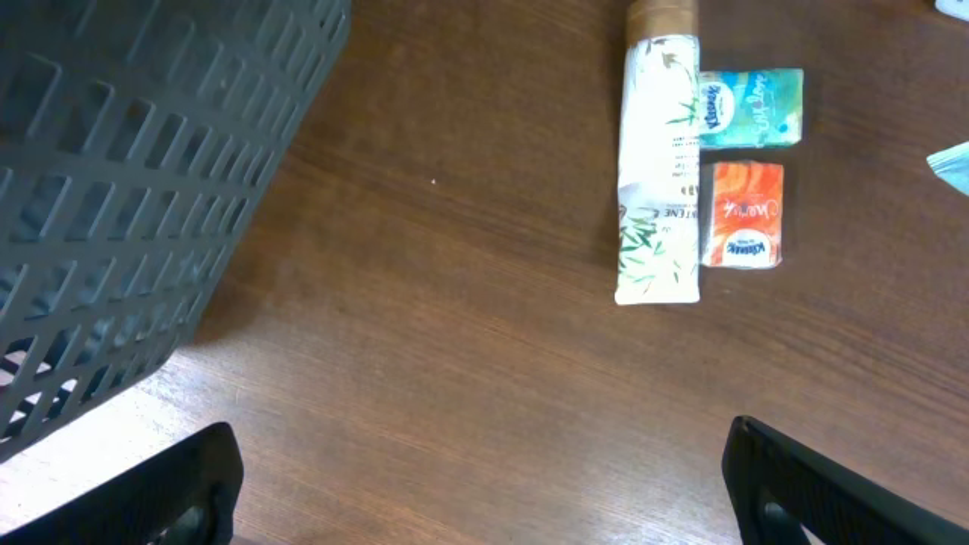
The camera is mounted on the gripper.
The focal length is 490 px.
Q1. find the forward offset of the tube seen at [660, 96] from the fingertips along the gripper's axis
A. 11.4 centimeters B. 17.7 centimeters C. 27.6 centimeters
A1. C. 27.6 centimeters

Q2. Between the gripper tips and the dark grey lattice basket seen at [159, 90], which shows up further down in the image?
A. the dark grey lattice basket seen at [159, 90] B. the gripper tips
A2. B. the gripper tips

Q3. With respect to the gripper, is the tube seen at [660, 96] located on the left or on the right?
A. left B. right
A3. B. right

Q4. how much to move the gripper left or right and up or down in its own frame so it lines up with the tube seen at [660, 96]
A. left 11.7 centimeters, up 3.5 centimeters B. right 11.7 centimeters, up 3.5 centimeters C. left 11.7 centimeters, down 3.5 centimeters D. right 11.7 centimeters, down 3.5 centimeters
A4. B. right 11.7 centimeters, up 3.5 centimeters

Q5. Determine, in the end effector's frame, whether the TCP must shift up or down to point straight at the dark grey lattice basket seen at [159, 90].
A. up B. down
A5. A. up

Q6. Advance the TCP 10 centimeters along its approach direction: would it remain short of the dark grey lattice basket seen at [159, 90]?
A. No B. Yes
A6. B. Yes

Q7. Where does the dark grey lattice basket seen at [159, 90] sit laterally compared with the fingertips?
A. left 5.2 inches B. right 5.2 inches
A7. A. left 5.2 inches

